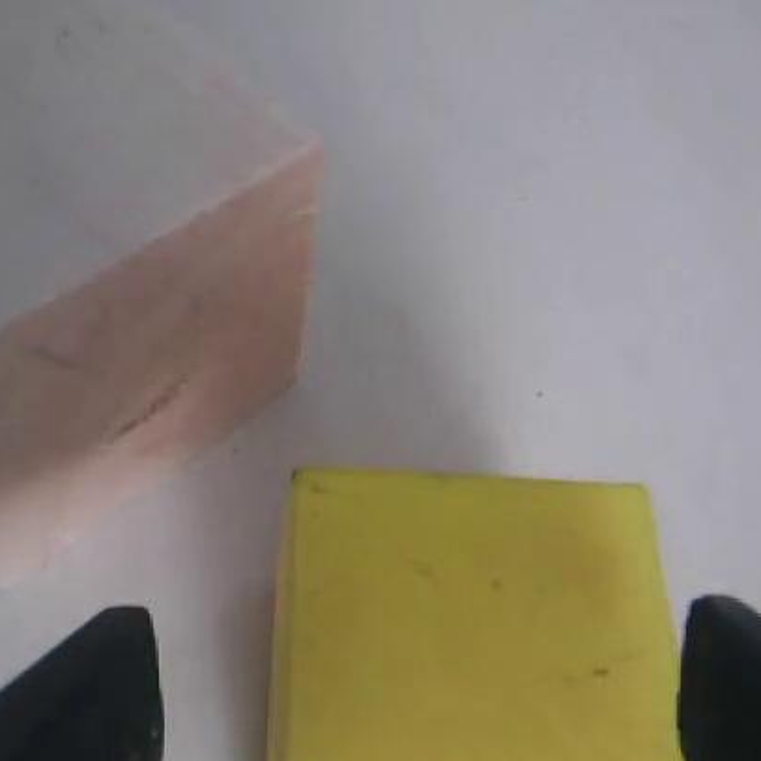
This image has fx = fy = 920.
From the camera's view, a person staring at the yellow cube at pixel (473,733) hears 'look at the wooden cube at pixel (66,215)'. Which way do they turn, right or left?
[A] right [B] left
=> [B] left
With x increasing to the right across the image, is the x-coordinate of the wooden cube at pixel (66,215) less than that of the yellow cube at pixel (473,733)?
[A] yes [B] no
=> [A] yes
